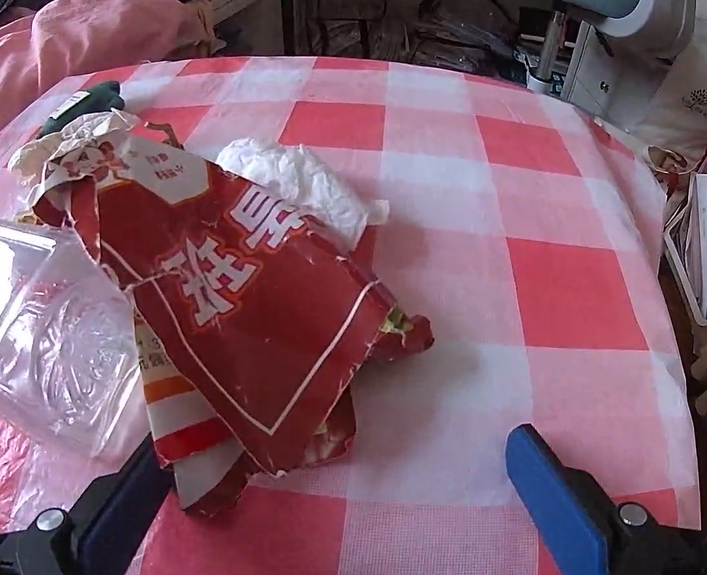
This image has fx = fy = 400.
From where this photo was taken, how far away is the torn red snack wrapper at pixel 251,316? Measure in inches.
around 4 inches
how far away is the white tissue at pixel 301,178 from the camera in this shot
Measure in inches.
around 6 inches
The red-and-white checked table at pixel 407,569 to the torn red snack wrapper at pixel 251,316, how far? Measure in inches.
around 3 inches
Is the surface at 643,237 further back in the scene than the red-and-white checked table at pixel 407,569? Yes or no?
yes
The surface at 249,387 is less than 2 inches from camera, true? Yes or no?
no
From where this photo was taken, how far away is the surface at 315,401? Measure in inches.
around 4 inches
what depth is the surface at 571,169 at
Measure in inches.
around 8 inches
